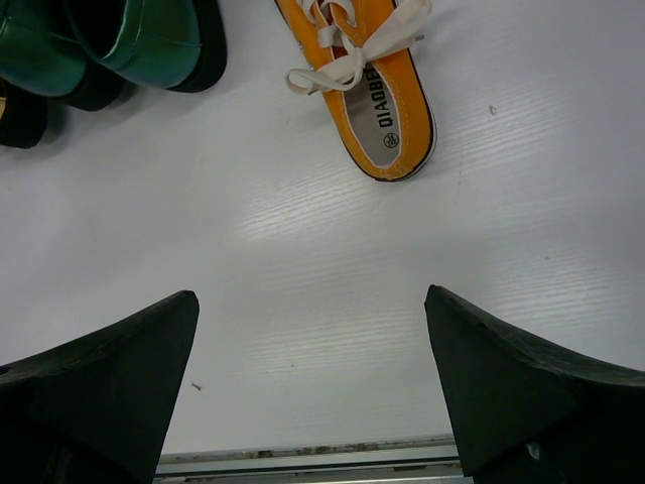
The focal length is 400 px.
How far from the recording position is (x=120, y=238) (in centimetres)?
41.8

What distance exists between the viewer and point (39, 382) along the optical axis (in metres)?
0.068

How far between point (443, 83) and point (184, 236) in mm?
270

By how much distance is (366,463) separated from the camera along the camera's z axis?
35.9cm

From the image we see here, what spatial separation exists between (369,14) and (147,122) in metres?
0.241

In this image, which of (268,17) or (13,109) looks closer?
(268,17)

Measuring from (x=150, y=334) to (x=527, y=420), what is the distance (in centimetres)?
9.3

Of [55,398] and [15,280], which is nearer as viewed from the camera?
[55,398]

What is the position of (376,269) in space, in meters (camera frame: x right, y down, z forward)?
(0.043, 0.021, 0.332)

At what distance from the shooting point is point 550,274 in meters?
0.291

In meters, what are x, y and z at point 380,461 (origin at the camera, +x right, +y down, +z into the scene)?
(0.050, 0.193, 0.353)

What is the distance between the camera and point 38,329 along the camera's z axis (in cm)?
47.6

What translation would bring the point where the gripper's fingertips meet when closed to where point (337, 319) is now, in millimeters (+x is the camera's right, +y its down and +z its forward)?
(16, 46, 200)

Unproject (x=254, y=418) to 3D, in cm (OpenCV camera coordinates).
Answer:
(-6.9, 17.1, 39.0)

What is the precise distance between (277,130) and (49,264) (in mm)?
323

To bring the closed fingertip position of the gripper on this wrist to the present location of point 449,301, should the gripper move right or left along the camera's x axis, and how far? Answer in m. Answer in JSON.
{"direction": "right", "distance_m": 0.044}

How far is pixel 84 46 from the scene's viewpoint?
274mm

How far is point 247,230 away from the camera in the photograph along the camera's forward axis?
36.7 cm

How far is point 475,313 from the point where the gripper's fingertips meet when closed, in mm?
60

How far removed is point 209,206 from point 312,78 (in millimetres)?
175

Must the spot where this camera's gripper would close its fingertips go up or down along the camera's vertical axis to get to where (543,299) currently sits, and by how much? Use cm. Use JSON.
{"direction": "down", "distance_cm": 2.2}

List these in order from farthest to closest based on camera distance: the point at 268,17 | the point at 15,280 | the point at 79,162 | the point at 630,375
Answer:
the point at 15,280, the point at 79,162, the point at 268,17, the point at 630,375

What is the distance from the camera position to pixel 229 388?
15.56 inches

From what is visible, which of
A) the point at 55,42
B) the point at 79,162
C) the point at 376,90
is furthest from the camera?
the point at 79,162

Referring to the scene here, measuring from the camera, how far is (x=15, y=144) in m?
0.387

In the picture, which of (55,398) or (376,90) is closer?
(55,398)

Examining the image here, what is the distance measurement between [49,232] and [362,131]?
392 millimetres
